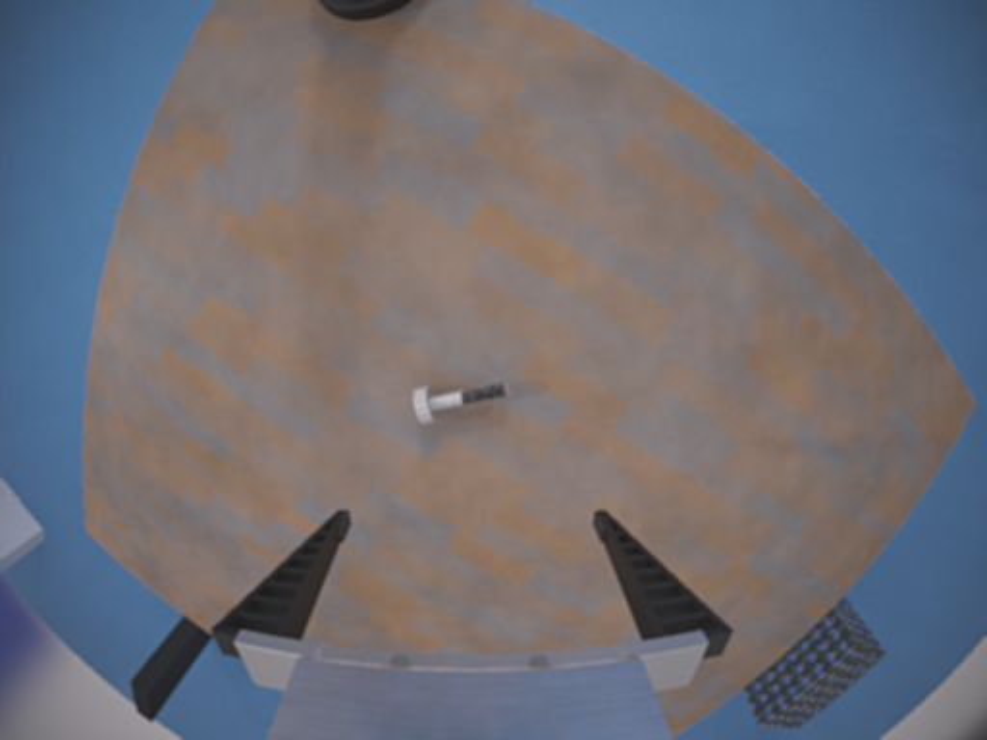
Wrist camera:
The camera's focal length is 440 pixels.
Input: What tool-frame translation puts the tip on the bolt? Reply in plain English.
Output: To bring the fingertips to the bolt, the gripper must move 0.026 m left, 0.013 m up and 0.116 m forward.
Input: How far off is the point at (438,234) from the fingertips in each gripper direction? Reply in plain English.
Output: From the current fingertip position, the point at (438,234) is reached by moving 0.021 m left, 0.121 m up and 0.130 m forward.
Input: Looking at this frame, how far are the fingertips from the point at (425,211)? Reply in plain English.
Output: Measured at the fingertips, my distance to the point at (425,211) is 0.191 m.
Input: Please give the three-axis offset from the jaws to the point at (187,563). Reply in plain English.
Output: In the tool frame, the point at (187,563) is offset from the fingertips by 0.322 m left, 0.195 m down and 0.168 m forward.
